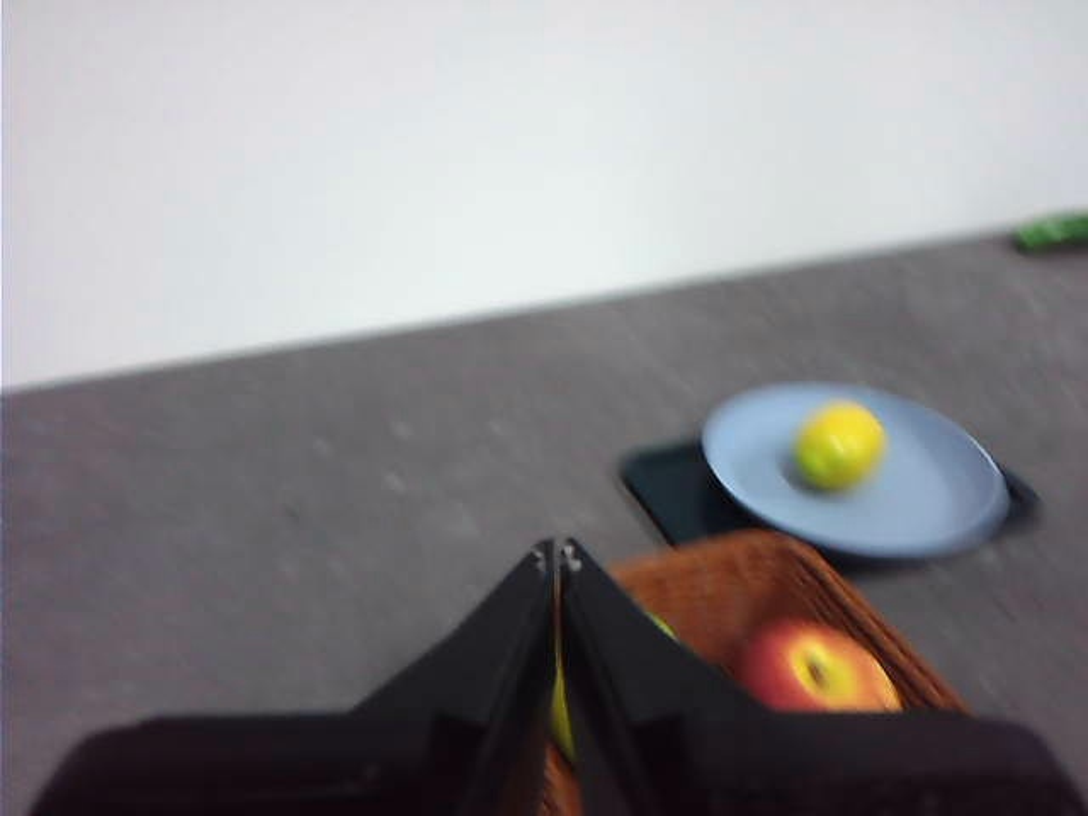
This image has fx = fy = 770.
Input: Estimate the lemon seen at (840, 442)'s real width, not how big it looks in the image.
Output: roughly 0.065 m
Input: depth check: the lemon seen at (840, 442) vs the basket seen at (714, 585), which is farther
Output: the lemon
